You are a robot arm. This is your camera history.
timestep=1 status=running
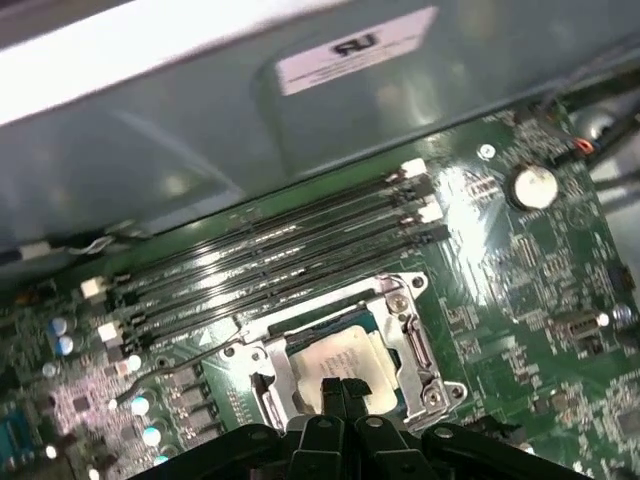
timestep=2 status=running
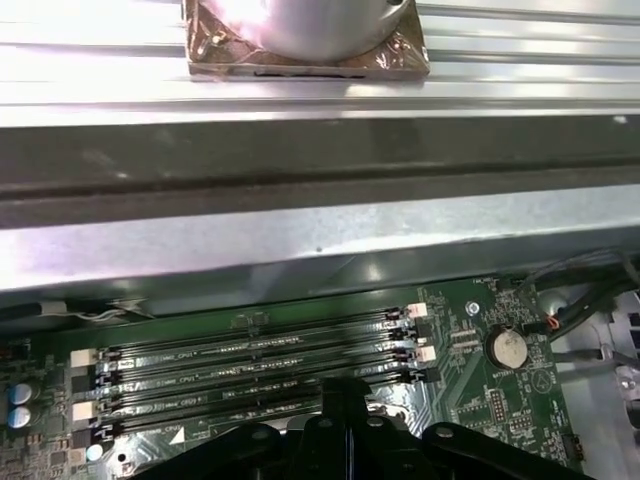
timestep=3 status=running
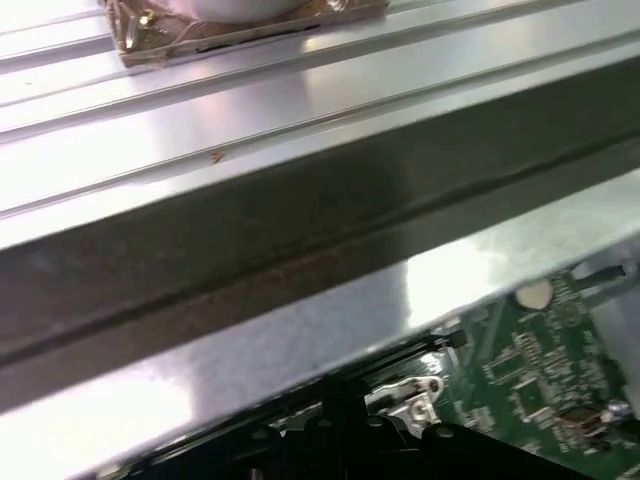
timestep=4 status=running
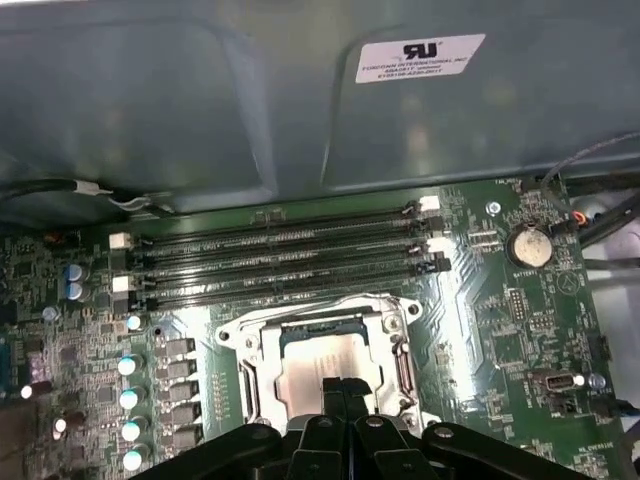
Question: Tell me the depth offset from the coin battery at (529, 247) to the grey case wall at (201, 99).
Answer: -90 millimetres

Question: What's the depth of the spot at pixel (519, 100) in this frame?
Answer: 132 millimetres

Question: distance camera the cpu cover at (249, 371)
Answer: 186 millimetres

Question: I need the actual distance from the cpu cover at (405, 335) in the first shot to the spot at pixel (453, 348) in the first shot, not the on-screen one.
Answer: 26 millimetres

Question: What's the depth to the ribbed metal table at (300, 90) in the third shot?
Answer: 221 millimetres

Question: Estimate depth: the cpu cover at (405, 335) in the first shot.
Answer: 181 millimetres

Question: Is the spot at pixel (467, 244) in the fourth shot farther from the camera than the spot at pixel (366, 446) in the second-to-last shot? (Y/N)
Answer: Y

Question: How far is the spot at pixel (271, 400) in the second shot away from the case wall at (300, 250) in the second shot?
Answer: 152 millimetres

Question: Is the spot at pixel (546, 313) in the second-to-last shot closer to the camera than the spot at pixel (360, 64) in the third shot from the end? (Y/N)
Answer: Y

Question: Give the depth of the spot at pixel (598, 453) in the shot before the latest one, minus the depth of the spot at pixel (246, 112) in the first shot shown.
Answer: 107 millimetres

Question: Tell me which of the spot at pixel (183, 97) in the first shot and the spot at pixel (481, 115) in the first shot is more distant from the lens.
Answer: the spot at pixel (481, 115) in the first shot

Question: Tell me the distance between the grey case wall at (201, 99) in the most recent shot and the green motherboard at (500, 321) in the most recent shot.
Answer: 174 millimetres

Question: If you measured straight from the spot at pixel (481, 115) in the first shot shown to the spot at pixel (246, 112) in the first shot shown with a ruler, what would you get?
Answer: 139 millimetres

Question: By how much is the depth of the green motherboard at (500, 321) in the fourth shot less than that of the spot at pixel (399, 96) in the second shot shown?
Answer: 68 millimetres

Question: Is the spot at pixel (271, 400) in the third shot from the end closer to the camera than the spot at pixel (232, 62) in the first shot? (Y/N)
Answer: N

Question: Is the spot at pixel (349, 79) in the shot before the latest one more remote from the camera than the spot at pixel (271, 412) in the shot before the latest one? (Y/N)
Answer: Y

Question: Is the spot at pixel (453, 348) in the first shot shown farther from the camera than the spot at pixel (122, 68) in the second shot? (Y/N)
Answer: N

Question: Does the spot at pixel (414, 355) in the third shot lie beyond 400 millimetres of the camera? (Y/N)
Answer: N

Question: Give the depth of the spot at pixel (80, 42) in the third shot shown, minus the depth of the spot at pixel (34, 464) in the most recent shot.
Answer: 28 millimetres

